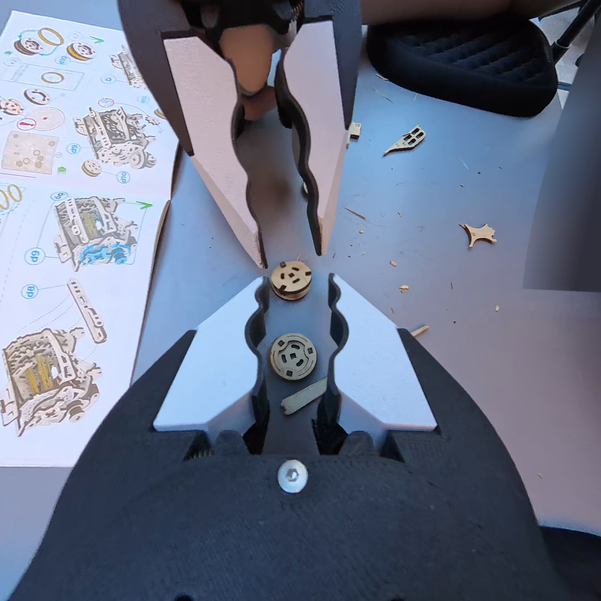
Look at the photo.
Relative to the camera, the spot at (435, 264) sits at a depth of 18.0 cm.
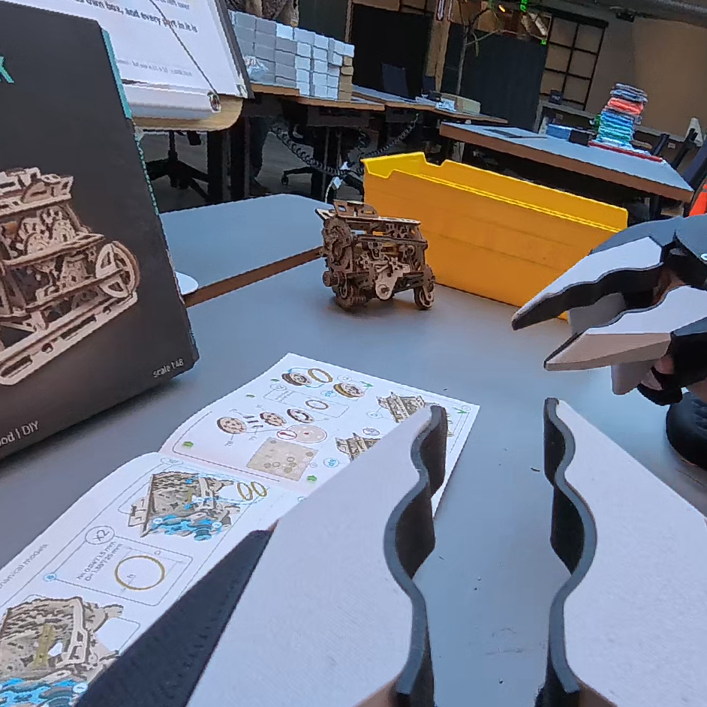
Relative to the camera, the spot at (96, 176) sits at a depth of 34.8 cm.
